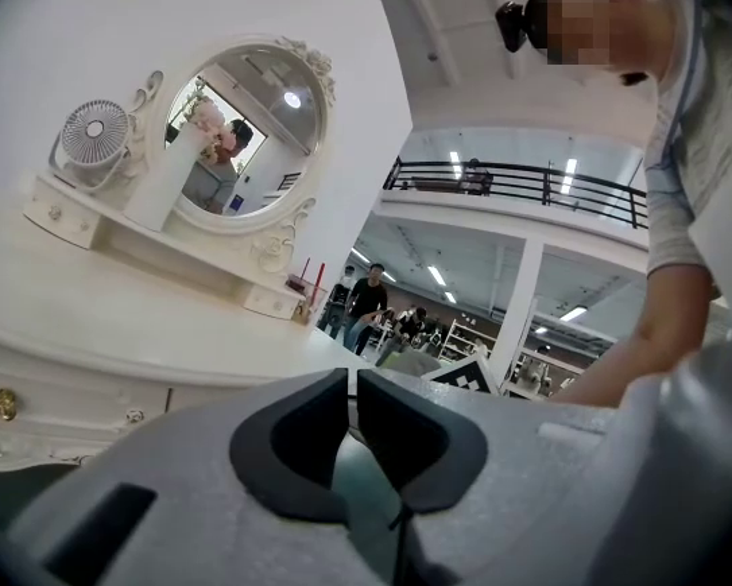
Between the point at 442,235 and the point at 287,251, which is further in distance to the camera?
the point at 442,235

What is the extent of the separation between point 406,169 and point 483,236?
224.5cm

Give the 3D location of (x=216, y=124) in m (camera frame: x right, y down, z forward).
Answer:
(-0.324, -0.360, 0.287)

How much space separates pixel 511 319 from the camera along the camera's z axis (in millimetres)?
2013

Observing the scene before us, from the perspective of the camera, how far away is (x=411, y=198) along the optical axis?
305.4cm

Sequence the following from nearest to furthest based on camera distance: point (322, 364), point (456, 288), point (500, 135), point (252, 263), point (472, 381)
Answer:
point (472, 381), point (322, 364), point (252, 263), point (500, 135), point (456, 288)

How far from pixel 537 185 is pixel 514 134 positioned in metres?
1.763

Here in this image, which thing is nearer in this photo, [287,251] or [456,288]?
[287,251]

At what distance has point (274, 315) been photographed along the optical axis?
57.3 centimetres

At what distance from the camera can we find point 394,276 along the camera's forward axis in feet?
15.804

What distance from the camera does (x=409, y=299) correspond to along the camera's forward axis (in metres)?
4.830

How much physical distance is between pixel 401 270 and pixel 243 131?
4348 millimetres

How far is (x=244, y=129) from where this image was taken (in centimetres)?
42.8

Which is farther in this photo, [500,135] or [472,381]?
[500,135]

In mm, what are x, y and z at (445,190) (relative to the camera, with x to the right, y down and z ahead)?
(1371, -1708, 3083)

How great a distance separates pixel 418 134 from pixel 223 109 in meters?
5.015

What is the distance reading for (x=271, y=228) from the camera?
1.936ft

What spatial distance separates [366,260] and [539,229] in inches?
134.15

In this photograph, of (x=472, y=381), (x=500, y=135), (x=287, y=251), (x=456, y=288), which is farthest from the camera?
(x=456, y=288)

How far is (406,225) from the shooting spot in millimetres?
3390

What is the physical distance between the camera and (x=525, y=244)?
7.367 ft

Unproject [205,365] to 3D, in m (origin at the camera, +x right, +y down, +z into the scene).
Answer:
(-0.202, 0.098, 0.214)

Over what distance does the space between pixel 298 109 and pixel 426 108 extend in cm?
474.4
